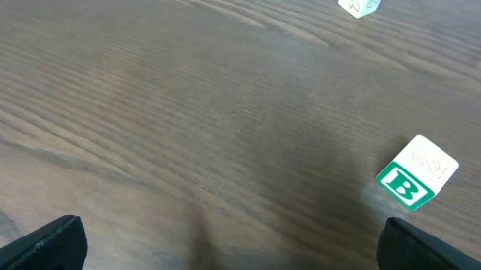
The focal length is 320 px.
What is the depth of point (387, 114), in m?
0.251
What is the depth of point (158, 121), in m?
0.237
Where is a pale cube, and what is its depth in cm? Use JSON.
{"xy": [415, 177], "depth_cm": 19.0}
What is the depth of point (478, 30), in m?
0.317
